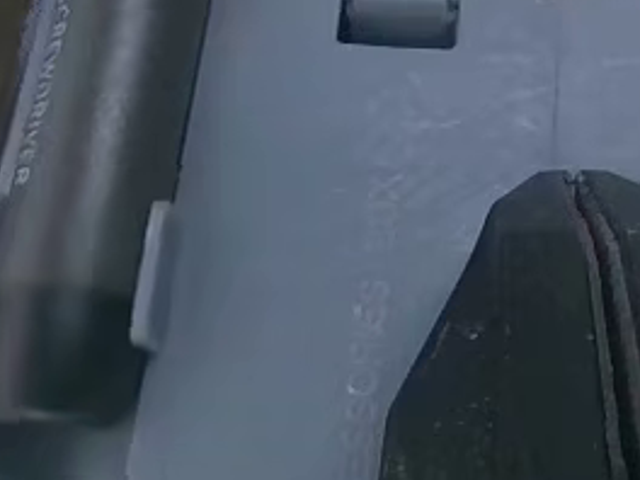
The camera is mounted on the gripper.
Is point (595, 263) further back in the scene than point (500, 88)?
No
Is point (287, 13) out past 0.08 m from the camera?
Yes
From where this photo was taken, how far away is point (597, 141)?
About 0.104 m
